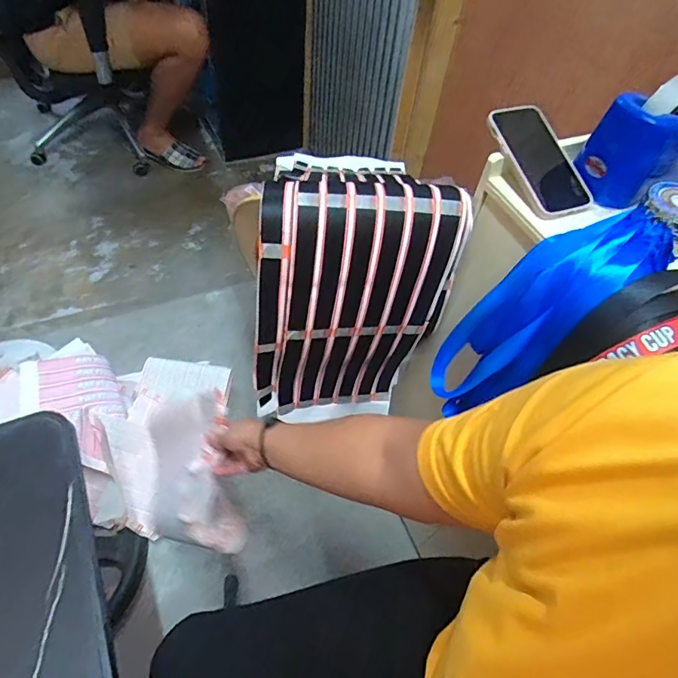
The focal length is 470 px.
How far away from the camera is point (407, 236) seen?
0.59 meters

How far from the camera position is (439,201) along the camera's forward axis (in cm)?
57.5

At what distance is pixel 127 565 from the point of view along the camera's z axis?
98.2cm

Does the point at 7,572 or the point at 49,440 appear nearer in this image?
the point at 7,572

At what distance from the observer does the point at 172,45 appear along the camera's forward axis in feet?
5.32

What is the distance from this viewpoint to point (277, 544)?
3.433 ft

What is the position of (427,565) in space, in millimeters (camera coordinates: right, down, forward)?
(103, 263, 553)

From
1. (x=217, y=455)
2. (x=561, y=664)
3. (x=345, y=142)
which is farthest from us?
(x=345, y=142)

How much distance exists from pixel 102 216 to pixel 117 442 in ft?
3.25

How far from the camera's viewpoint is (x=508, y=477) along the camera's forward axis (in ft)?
0.85

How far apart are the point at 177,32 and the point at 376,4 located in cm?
73.0

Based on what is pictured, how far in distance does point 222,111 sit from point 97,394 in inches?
55.57

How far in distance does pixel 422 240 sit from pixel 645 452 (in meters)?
0.44

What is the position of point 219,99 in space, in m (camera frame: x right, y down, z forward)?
(-0.508, -1.014, 1.972)

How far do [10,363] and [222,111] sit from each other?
1.37 meters

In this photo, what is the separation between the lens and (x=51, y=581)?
0.39m

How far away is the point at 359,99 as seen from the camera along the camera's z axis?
1600 mm

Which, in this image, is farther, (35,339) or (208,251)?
(208,251)

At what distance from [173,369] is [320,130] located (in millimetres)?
1222

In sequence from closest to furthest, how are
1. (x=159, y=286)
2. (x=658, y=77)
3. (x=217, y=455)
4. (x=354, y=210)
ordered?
(x=354, y=210)
(x=217, y=455)
(x=658, y=77)
(x=159, y=286)

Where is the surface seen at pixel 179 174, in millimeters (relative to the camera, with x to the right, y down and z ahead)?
(-643, -662, 1879)

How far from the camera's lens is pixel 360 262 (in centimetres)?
61.2

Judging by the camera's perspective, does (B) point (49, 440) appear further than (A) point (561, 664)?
Yes
